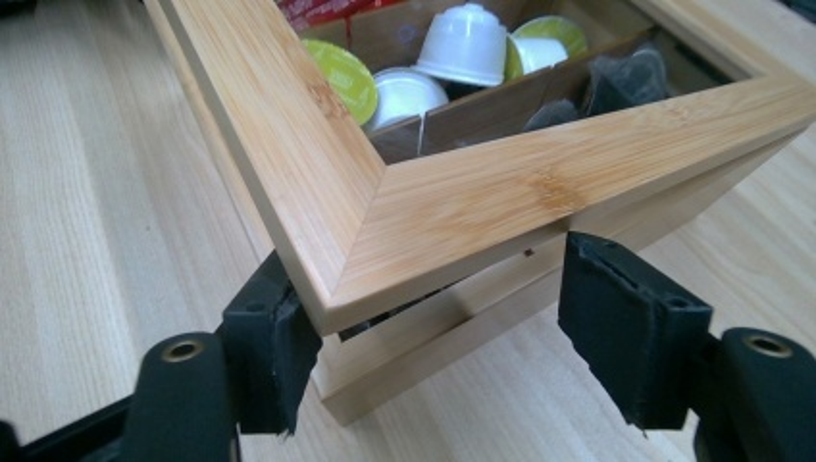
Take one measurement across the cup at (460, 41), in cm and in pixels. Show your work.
Actual size ≈ 3.9 cm
Edge pixels: (428, 35), (505, 50)
Apparent size = √((505 − 428)² + (50 − 35)²) = 78 px
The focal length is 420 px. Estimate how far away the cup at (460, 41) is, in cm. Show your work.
Depth = focal length × actual size ÷ apparent size = 420 × 3.9 ÷ 78 = 21.0 cm
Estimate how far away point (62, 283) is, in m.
0.201
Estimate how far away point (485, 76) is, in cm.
20.3
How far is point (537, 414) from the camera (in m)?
0.184
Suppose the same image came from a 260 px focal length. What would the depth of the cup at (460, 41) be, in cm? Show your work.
Depth = focal length × actual size ÷ apparent size = 260 × 3.9 ÷ 78 = 13.0 cm
